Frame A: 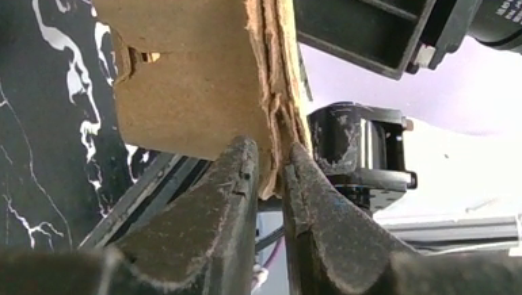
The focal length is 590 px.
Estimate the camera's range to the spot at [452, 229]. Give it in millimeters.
723mm

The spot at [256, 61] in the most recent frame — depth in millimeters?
146mm

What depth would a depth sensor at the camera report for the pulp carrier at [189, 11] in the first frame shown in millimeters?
150mm

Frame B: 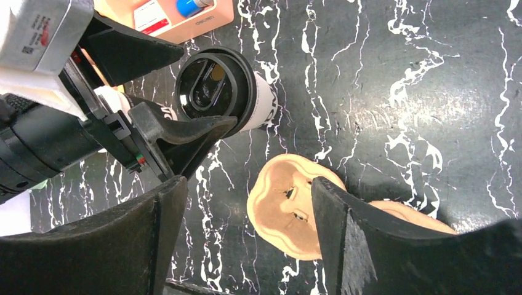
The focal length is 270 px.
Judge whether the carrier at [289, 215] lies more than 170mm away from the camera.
Yep

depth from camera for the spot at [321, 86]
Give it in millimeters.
323mm

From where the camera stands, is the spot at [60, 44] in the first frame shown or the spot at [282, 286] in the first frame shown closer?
The spot at [60, 44] in the first frame shown

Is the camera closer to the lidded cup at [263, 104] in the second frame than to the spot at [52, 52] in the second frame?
Nope

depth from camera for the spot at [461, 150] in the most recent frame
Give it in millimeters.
258mm

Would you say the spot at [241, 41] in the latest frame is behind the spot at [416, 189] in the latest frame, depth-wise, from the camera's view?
Yep

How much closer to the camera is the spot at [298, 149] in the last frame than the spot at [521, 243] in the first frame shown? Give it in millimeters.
386mm

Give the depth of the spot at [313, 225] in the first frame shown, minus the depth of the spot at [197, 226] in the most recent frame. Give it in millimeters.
-325mm

